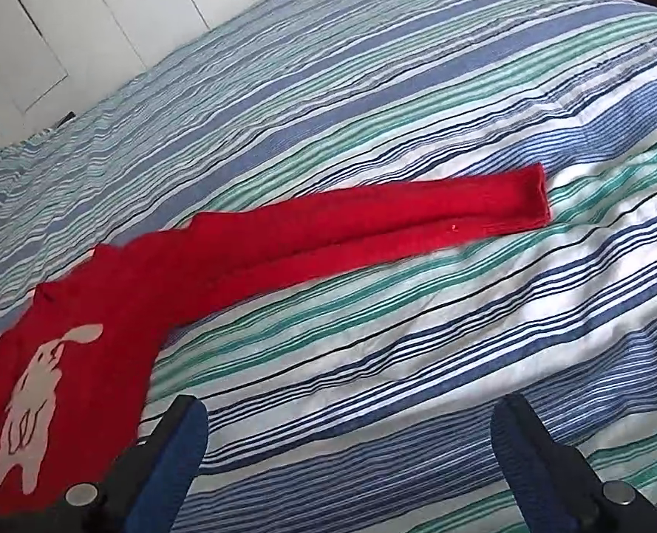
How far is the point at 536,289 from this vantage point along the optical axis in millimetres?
247

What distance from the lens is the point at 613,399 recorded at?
7.07 inches

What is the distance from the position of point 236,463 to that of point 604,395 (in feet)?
0.682

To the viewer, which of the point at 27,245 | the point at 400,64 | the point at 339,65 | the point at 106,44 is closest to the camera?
the point at 400,64

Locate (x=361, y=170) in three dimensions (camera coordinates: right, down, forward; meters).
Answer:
(0.029, -0.086, 0.402)

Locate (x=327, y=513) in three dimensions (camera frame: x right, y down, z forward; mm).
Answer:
(-1, 122, 203)

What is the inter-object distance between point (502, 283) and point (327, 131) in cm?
28.6

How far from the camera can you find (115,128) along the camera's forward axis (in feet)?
3.473

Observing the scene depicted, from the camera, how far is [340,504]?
0.203 metres

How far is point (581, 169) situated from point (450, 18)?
0.413 m

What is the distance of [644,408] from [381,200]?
0.824 ft

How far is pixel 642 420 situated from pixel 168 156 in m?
0.691

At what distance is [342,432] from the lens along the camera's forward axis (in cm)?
23.8

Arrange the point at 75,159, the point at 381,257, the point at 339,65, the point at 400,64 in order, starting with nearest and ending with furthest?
the point at 381,257 < the point at 400,64 < the point at 339,65 < the point at 75,159

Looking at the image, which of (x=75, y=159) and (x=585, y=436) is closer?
(x=585, y=436)

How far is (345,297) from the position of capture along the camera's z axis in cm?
30.8

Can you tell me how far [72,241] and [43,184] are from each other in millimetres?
567

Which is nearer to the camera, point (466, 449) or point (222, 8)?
point (466, 449)

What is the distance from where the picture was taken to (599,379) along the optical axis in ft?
0.627

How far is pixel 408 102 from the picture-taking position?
0.452m

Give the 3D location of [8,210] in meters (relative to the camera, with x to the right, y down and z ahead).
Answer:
(-0.900, -0.165, 1.044)

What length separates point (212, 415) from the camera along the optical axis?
0.285m

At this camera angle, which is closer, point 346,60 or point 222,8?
point 346,60
